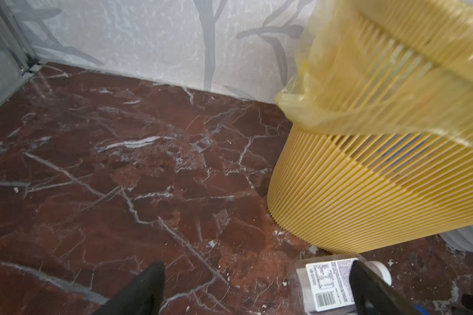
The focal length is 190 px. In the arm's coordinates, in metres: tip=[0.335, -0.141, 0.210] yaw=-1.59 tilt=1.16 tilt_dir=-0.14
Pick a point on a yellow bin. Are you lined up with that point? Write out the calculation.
Yellow bin: pixel (399, 164)
Going straight down, the gripper lands at: (213, 307)
Offset right in the picture ≈ 0.116 m
Offset up in the picture ≈ 0.075 m
Picture right, in the arm's axes = (cos(yaw), sin(yaw)) = (cos(-1.59), sin(-1.59)) = (-0.019, -1.000)
Picture up, in the arm's axes = (-sin(yaw), cos(yaw)) = (1.000, -0.019)
Move = offset right × picture right + offset up × picture up = 0.116 × (-0.019, -1.000) + 0.075 × (1.000, -0.019) = (0.073, -0.117) m
Goal = tip + move = (0.335, -0.141) + (0.073, -0.117) = (0.408, -0.258) m
Distance to move = √(0.073² + (-0.117)²) = 0.138 m
Lined up (within 0.02 m)? 0.138 ≥ 0.02, so no
